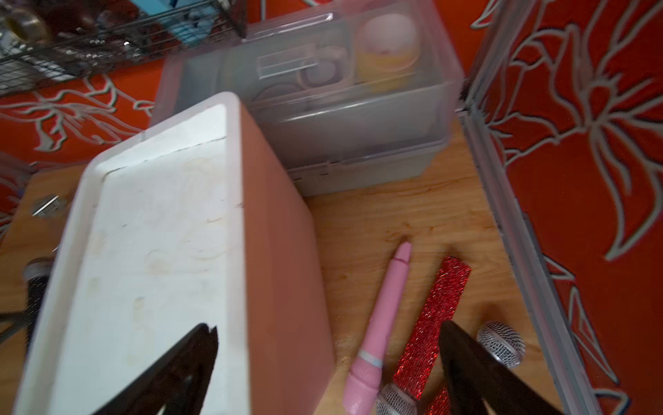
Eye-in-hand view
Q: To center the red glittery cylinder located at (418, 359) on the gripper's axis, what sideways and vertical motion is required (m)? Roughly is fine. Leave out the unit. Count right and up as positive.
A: 0.12, -0.23
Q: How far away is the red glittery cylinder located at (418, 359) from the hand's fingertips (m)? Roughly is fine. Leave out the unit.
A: 0.29
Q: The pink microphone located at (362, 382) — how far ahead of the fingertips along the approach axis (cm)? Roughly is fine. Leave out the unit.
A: 12
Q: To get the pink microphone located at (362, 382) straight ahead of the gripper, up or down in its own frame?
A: down
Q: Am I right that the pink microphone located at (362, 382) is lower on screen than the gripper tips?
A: yes
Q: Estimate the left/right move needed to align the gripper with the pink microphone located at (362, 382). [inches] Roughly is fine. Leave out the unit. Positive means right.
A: 2
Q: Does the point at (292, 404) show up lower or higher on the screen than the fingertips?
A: lower
